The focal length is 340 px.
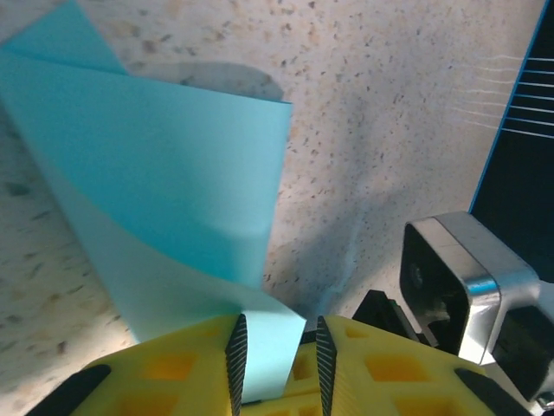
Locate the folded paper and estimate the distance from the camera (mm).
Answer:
(173, 199), 92 mm

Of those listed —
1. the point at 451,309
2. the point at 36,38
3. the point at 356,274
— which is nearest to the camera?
the point at 36,38

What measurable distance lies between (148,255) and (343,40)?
0.107 meters

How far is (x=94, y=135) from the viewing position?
0.072 m

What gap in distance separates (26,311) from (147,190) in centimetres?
3.8

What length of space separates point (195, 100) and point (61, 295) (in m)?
0.058

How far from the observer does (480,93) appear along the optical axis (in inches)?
13.24

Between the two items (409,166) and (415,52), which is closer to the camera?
(415,52)

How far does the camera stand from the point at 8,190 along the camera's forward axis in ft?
0.212

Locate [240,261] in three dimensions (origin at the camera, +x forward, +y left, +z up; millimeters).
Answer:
(123, 13, -20)

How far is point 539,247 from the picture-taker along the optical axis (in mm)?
546

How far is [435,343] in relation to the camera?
12.6 centimetres

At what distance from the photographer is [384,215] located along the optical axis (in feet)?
0.760

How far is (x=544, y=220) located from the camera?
1.771 ft

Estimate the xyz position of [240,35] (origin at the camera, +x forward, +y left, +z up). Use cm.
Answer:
(9.4, 1.0, 4.8)

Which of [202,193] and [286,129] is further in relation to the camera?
[286,129]

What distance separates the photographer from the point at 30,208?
6.8 cm

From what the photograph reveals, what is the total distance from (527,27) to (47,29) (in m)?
0.533
